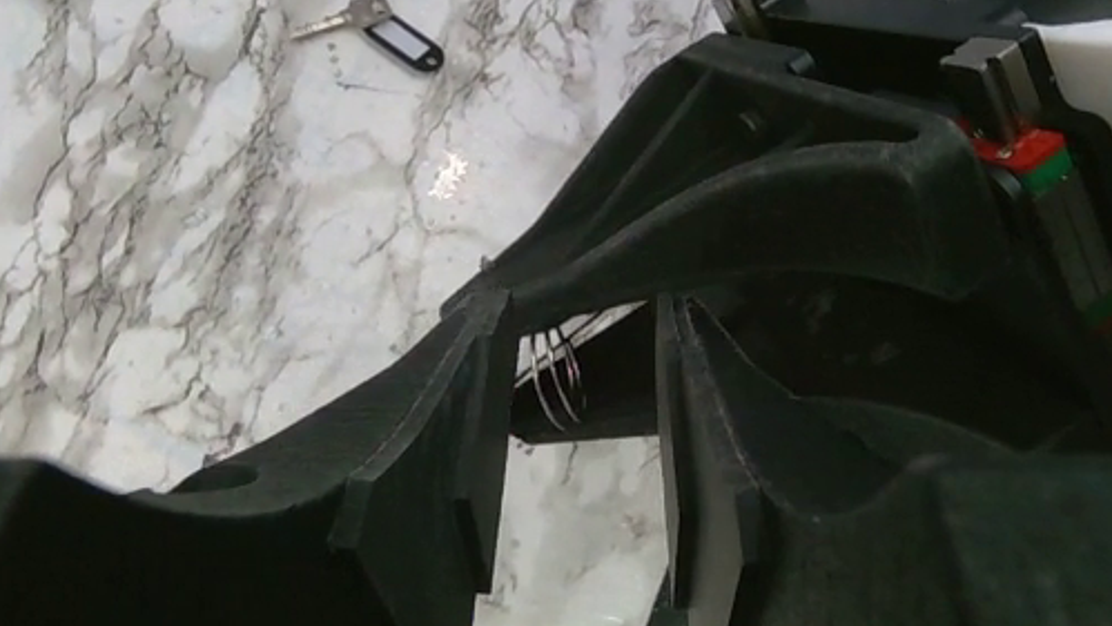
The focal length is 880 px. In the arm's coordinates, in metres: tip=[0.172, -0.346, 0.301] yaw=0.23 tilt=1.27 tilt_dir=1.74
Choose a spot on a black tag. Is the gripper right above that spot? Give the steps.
Black tag: at (384, 34)
Where the gripper would land: (553, 364)
Error right in the image ≈ -0.070 m
Error up in the image ≈ 0.220 m
Image right, in the arm's axes = (cos(yaw), sin(yaw)) = (cos(0.23), sin(0.23)) = (0.974, 0.228)
Image up, in the arm's axes = (-sin(yaw), cos(yaw)) = (-0.228, 0.974)
Move = error right × image right + error up × image up = -0.070 × (0.974, 0.228) + 0.220 × (-0.228, 0.974) = (-0.118, 0.198) m
Target = tip + move = (0.172, -0.346) + (-0.118, 0.198) = (0.054, -0.148) m
Distance to move = √((-0.118)² + 0.198²) = 0.230 m
Lined up (within 0.02 m)? 0.230 ≥ 0.02, so no
